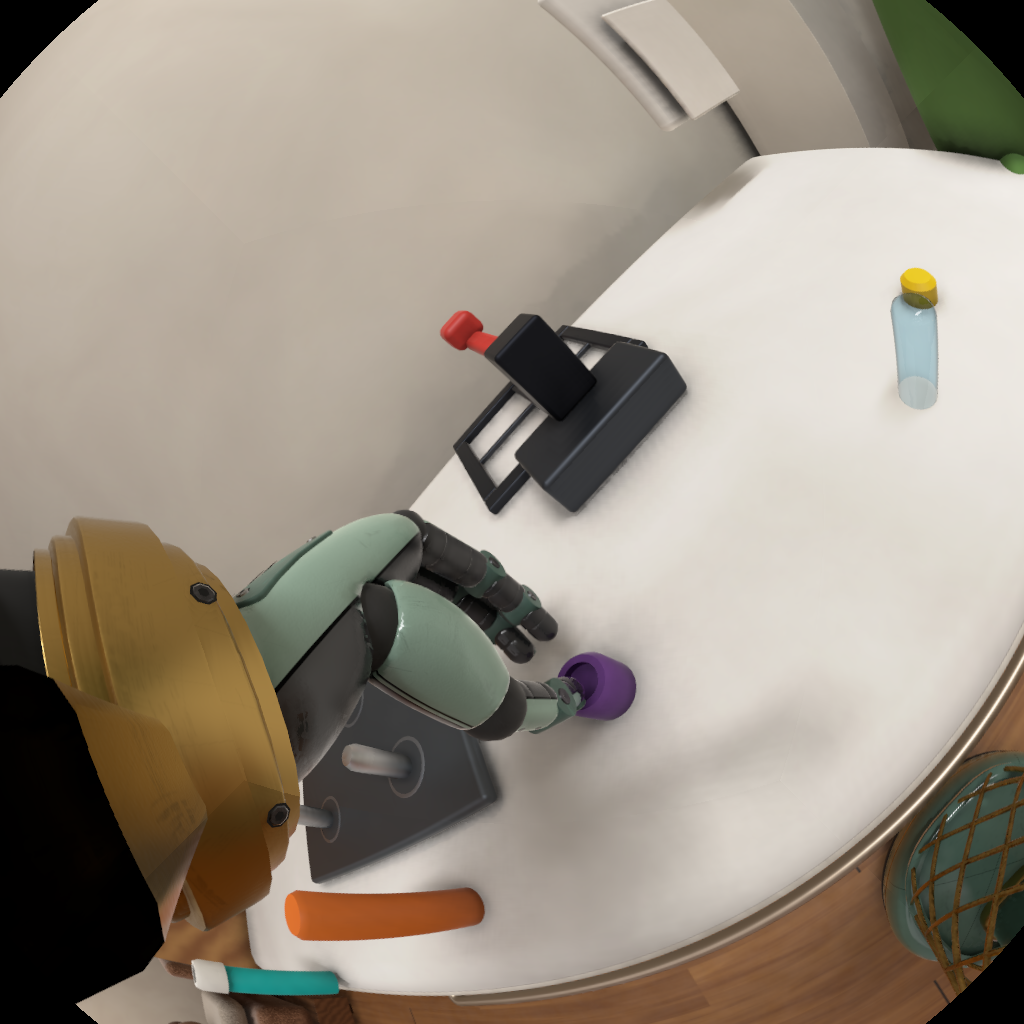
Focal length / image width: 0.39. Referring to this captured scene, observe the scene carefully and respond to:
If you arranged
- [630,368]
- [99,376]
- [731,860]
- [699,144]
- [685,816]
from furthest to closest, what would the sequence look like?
[699,144] → [99,376] → [630,368] → [685,816] → [731,860]

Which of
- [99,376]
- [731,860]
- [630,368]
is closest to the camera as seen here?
[731,860]

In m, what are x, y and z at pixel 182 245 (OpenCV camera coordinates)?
(-0.364, -0.295, 0.258)

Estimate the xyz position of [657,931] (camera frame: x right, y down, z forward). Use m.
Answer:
(0.052, 0.150, 0.077)

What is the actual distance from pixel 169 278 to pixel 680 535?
543 mm

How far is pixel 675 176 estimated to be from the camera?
0.387 m

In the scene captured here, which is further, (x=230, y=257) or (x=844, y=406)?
(x=230, y=257)

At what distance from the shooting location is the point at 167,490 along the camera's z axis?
381 millimetres

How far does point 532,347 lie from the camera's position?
19.1 cm

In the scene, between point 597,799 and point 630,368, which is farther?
point 630,368

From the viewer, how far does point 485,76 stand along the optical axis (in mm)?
261

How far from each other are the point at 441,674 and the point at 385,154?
0.490 m

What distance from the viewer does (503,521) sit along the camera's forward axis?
0.869ft

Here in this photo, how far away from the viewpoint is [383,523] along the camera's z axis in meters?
0.100

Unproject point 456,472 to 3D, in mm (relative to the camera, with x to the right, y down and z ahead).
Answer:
(-50, -36, 356)

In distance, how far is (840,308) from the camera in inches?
5.64

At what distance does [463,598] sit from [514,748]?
0.263ft

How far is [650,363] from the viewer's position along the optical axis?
0.190 meters

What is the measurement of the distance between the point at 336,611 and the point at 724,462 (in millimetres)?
168

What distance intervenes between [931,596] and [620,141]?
0.581 m

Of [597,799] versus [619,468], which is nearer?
[597,799]

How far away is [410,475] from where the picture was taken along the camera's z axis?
19.57 inches

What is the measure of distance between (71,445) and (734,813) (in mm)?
720
